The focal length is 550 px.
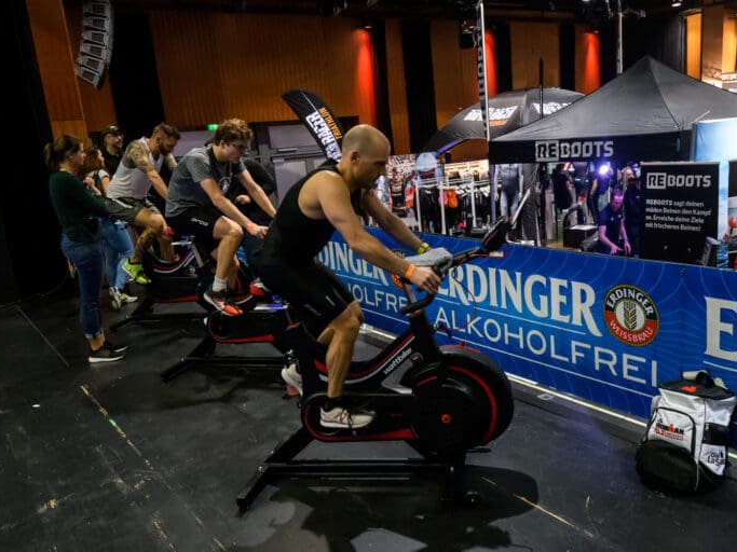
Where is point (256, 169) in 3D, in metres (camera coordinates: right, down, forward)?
(-1.25, -1.18, 6.13)

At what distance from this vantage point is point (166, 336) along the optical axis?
5338 mm

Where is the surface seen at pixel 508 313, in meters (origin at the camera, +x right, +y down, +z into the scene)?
(0.94, 0.25, 3.71)

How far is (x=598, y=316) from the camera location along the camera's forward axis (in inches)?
125

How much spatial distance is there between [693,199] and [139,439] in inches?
158

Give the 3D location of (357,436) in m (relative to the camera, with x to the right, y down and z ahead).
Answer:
(-0.05, 0.79, 2.73)

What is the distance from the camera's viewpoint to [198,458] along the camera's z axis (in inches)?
123

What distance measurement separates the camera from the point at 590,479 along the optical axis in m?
2.62

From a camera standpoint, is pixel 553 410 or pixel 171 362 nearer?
pixel 553 410

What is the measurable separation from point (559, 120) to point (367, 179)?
4.50 metres

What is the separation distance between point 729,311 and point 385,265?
5.42 feet

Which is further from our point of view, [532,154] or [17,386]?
[532,154]

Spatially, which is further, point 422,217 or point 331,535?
point 422,217

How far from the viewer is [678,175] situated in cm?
389

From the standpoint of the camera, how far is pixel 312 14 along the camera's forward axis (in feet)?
45.7

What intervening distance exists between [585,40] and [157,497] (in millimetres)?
21478

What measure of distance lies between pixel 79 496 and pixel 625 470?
275 centimetres

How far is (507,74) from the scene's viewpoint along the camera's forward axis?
17.9 meters

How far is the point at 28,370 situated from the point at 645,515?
469 centimetres

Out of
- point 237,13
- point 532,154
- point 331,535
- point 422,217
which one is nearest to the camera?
point 331,535

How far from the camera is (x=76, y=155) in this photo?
166 inches

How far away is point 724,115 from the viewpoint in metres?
5.66

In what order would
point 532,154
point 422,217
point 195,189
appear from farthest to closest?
point 422,217 > point 532,154 > point 195,189
